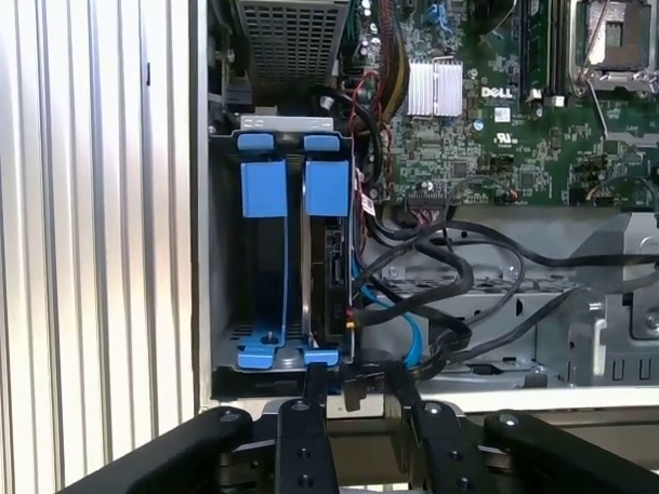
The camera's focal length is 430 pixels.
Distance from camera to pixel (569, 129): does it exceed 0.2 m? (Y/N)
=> Y.
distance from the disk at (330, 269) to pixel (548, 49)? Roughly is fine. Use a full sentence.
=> The distance separating the disk at (330, 269) and pixel (548, 49) is roughly 0.26 m.
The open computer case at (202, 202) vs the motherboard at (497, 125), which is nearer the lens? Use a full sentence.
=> Of the open computer case at (202, 202) and the motherboard at (497, 125), the camera is closer to the open computer case.
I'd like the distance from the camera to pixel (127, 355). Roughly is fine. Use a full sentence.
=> The image puts pixel (127, 355) at a depth of 0.34 m.
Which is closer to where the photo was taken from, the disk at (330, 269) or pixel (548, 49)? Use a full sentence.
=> Of the disk at (330, 269) and pixel (548, 49), the lower depth value goes to the disk at (330, 269).
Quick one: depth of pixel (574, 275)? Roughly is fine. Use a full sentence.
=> The distance between the lens and pixel (574, 275) is 0.32 m.
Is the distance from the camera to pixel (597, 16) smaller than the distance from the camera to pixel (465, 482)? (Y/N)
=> N.
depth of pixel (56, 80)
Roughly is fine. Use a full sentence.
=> Seen from the camera, pixel (56, 80) lies at a depth of 0.33 m.
